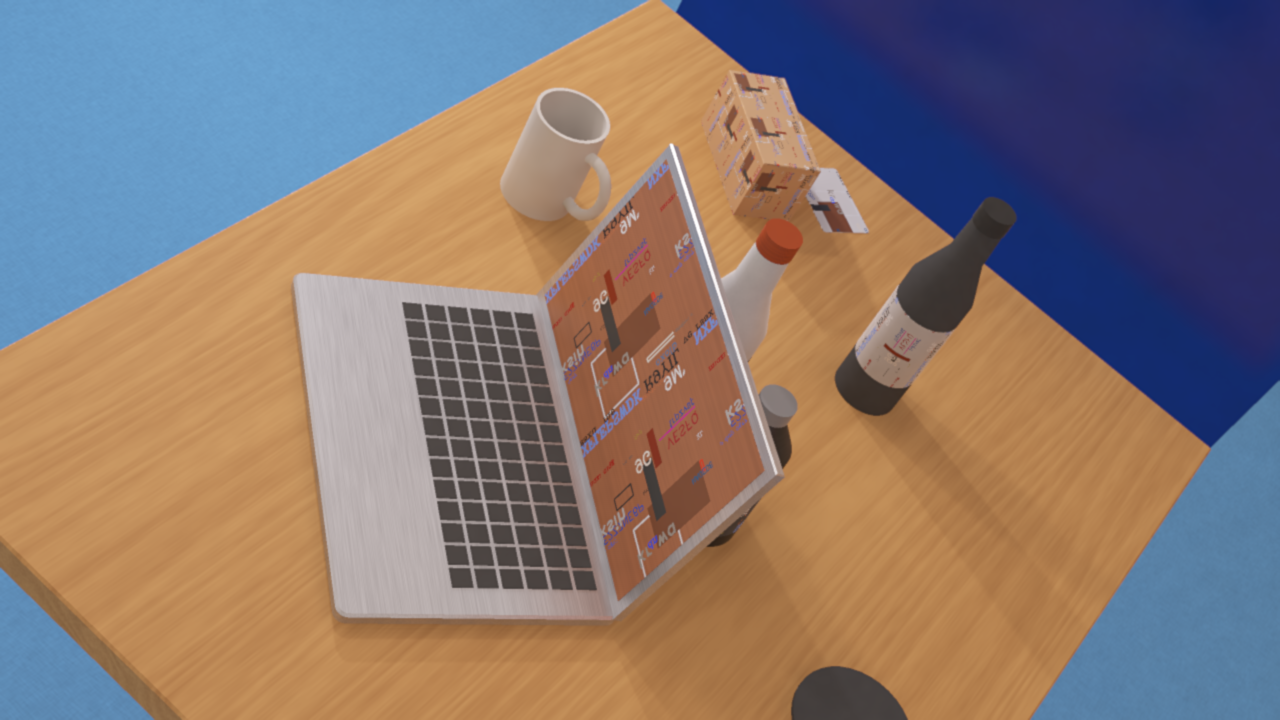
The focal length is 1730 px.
Operator: In terms of depth, which comes first from the camera: the bottle located at <921, 314> or the card located at <834, 204>? Reply in plain English.
Robot: Should be the bottle.
Operator: In terms of depth, which comes first from the camera: the surface at <542, 453> or the box located at <759, 146>? Reply in plain English.
Robot: Should be the surface at <542, 453>.
Operator: In terms of depth, which comes first from the camera: the surface at <950, 229> or the surface at <810, 419>? Reply in plain English.
Robot: Should be the surface at <810, 419>.
